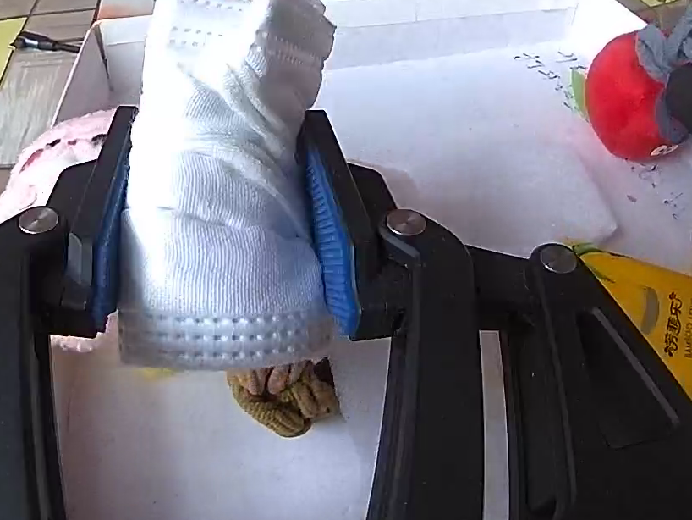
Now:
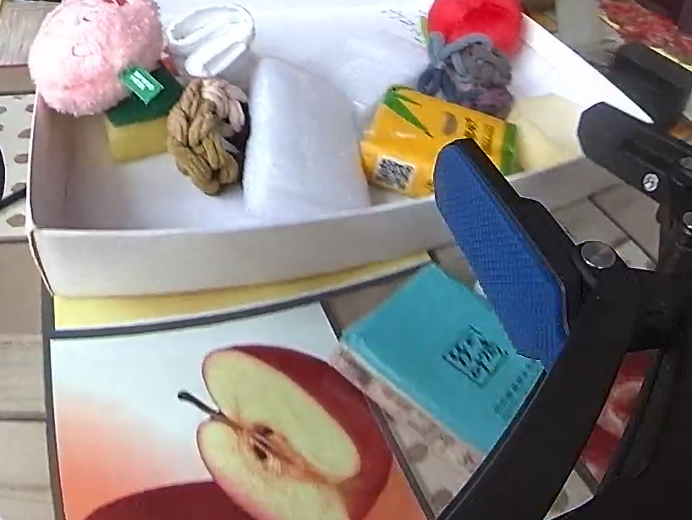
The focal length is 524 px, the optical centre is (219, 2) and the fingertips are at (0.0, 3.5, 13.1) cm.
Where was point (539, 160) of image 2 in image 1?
out of view
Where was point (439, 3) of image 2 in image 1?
[603, 64]
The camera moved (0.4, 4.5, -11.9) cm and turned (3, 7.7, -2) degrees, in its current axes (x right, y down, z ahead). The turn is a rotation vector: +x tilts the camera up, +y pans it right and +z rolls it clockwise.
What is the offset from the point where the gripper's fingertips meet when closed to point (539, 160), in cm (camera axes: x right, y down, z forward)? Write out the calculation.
Same point in image 1: out of view, so can't triangulate
Depth: about 21.3 cm
Right of the camera: about 15.7 cm
Down from the camera: about 7.7 cm
From the fingertips = (right, down, depth) - fingertips = (15.7, 7.7, 21.3) - (0.0, 3.5, 13.1) = (15.7, 4.2, 8.2) cm
Between the fingers? no
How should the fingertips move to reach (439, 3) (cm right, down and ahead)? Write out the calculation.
Same point in image 1: (603, 64)
Lens distortion: too large to triangulate
Depth: about 33.2 cm
Right of the camera: about 14.9 cm
Down from the camera: about 0.1 cm
From the fingertips = (right, down, depth) - fingertips = (14.9, 0.1, 33.2) - (0.0, 3.5, 13.1) = (14.9, -3.4, 20.1) cm
Between the fingers? no
